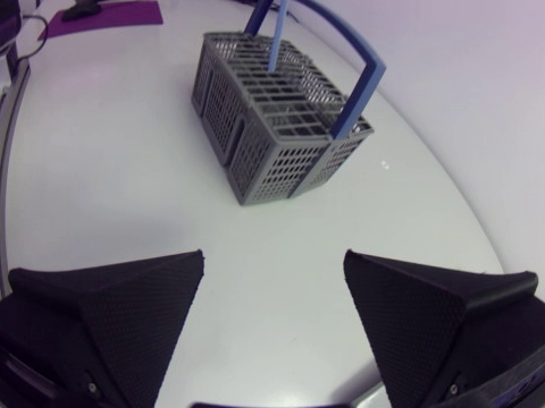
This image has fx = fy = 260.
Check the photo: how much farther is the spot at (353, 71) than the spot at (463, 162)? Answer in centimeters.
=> Roughly 15.7 centimeters
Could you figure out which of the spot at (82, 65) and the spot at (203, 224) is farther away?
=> The spot at (82, 65)
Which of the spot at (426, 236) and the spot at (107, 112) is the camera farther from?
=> The spot at (426, 236)
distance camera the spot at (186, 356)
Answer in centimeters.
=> Roughly 20.0 centimeters
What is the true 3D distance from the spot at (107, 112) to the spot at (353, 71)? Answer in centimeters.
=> Roughly 70.3 centimeters
